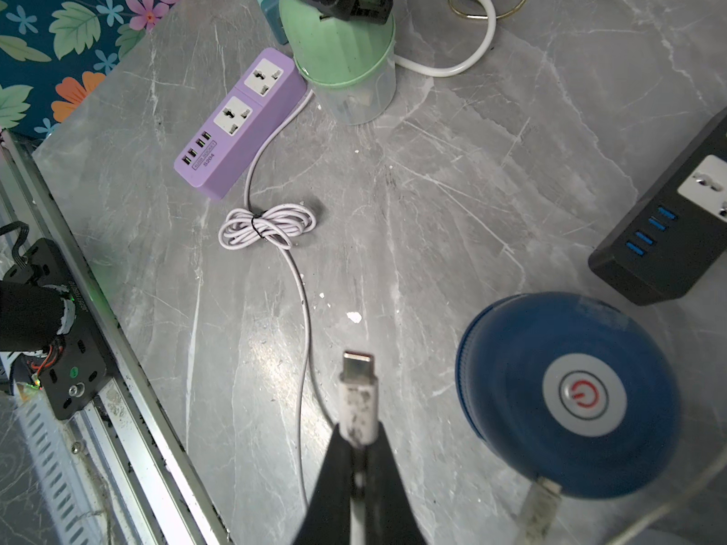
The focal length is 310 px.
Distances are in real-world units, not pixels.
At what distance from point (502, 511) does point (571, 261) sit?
17.9 centimetres

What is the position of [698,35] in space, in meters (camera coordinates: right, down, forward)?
(0.279, -0.186, 0.262)

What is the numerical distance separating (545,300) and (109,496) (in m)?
0.389

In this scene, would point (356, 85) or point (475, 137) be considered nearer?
point (356, 85)

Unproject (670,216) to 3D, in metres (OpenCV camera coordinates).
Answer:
(0.205, -0.035, 0.212)

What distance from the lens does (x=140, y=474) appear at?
276mm

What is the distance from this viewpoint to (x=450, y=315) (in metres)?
0.255

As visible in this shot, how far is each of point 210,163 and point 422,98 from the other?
0.726 ft

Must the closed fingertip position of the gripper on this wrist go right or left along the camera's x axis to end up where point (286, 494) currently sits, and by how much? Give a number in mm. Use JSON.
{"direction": "left", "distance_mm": 60}

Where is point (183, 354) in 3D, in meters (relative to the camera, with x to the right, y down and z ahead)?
(-0.180, 0.076, 0.297)

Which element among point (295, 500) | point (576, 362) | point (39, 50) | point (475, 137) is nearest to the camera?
point (576, 362)

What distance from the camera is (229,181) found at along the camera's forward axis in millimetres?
320

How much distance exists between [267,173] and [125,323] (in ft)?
0.709

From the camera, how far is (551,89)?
0.277m

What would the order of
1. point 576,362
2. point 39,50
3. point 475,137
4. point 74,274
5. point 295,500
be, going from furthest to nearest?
point 39,50
point 74,274
point 475,137
point 295,500
point 576,362

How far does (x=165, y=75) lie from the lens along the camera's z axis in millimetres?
388

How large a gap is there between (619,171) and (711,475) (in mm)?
202

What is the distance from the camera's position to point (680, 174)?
217 mm

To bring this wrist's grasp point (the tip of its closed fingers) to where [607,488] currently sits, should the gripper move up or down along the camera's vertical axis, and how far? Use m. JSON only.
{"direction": "down", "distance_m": 0.028}

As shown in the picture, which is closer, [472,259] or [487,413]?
[487,413]

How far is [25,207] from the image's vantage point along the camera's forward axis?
1.255 ft

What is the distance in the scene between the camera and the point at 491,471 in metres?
0.228

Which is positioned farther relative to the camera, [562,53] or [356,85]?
[562,53]

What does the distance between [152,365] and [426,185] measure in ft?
1.042

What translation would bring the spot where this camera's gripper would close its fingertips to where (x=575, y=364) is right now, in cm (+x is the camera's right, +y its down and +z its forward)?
(9.2, -1.3, 3.7)

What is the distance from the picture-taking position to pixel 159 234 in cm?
33.4

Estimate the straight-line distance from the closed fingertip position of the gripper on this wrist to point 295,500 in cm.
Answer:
20.4
